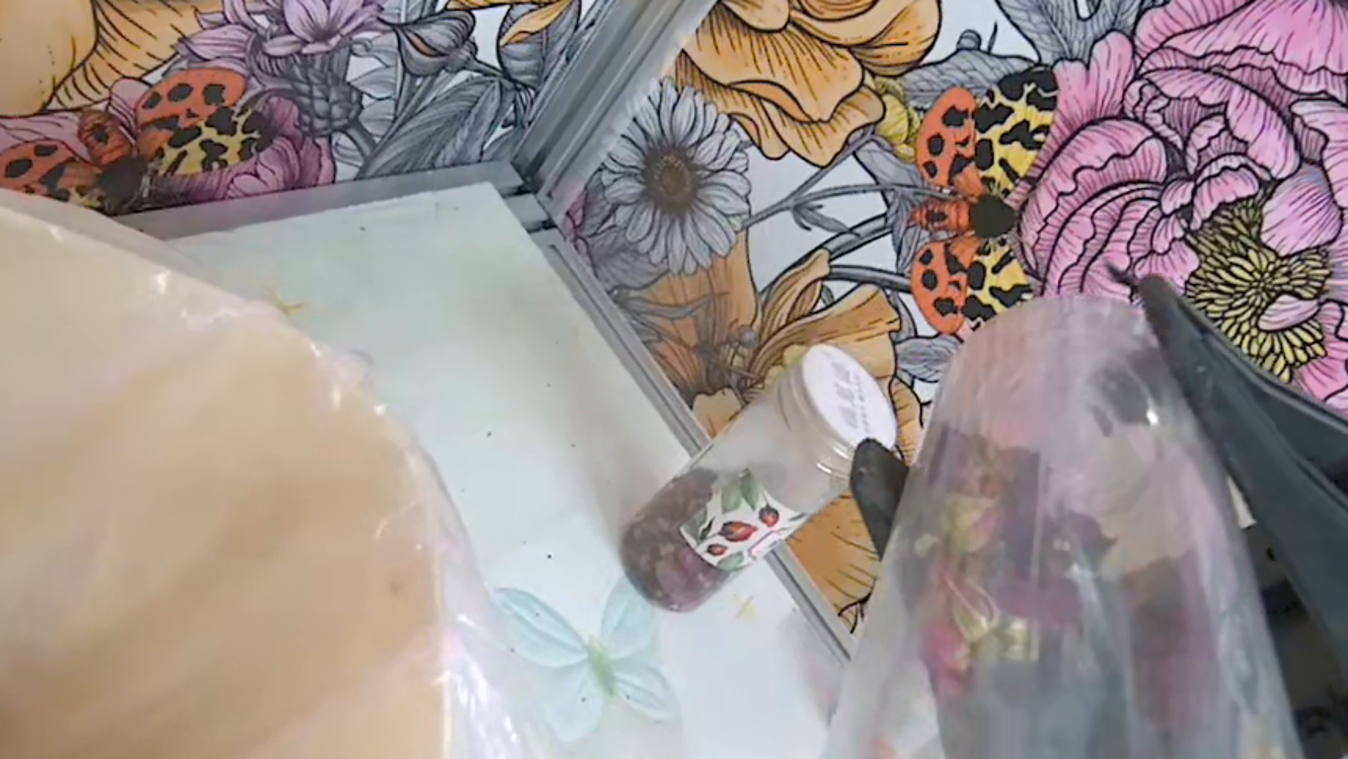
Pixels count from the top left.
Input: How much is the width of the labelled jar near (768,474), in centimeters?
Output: roughly 6 centimeters
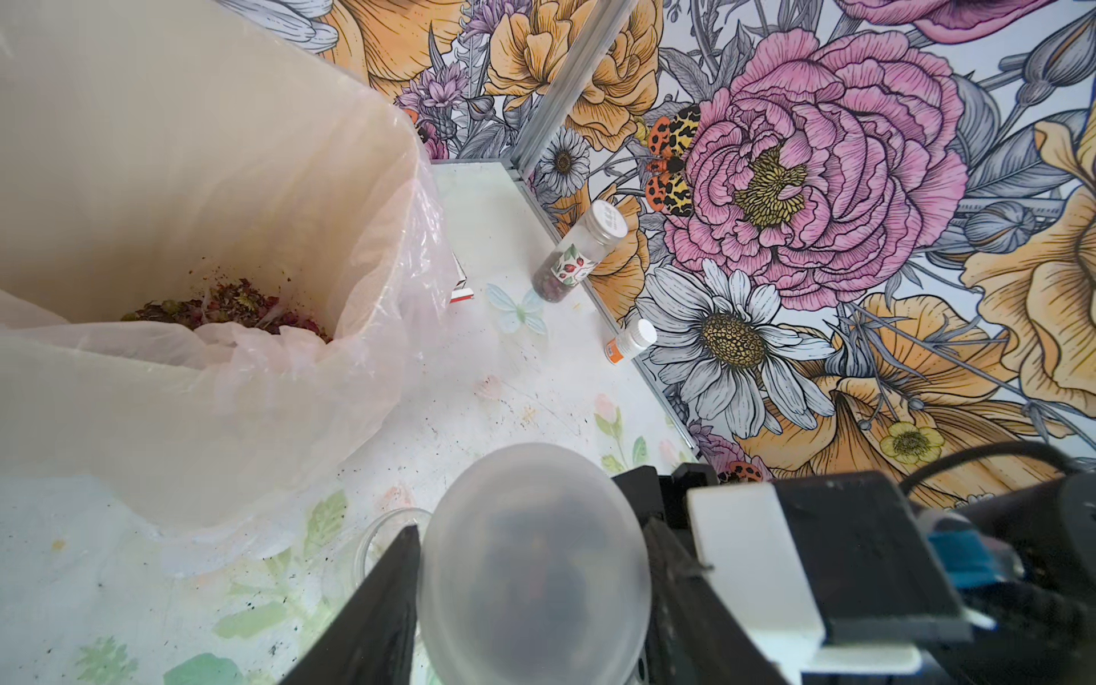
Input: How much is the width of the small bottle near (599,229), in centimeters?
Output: roughly 6 centimeters
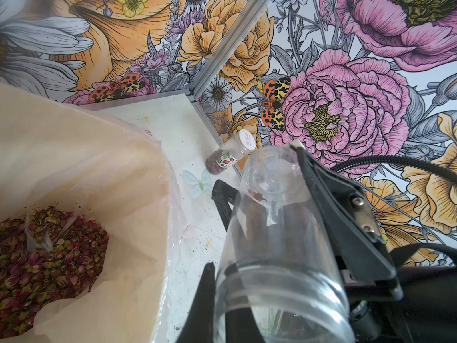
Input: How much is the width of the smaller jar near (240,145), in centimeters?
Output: roughly 6 centimeters
